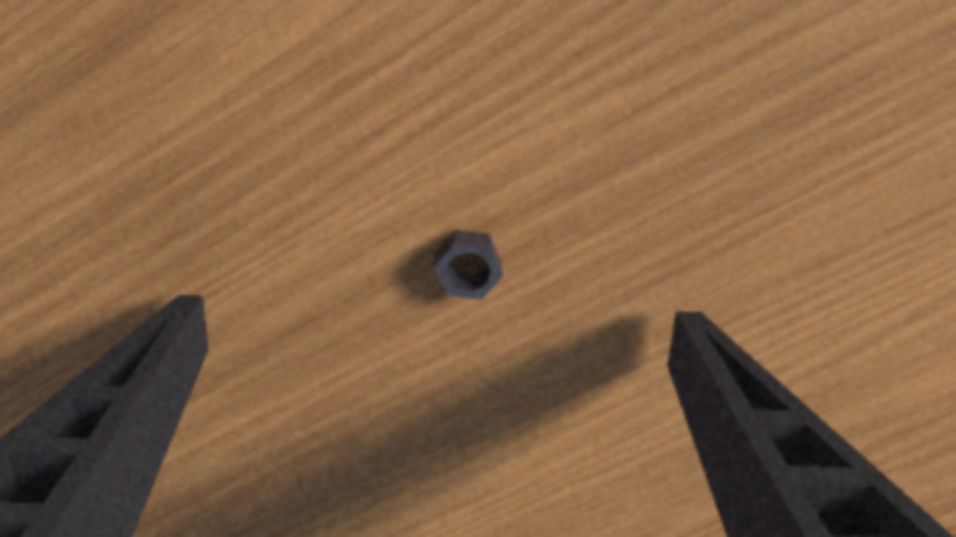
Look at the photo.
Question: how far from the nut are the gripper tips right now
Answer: 0.4 inches

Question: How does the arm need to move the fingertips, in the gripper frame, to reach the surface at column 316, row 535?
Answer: left: 0.9 inches, then down: 2.1 inches, then forward: 0.2 inches

